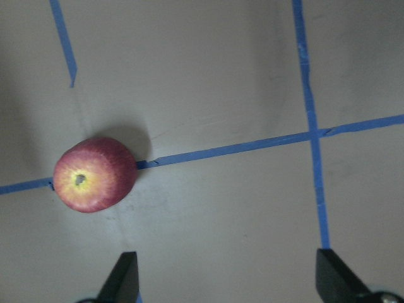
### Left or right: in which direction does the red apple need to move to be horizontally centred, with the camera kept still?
Right.

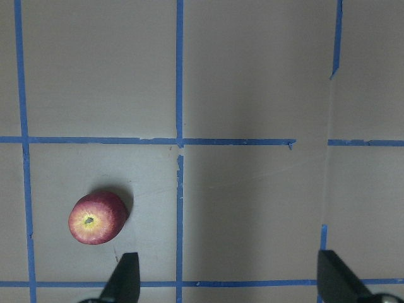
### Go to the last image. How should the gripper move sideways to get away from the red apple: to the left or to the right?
Right.

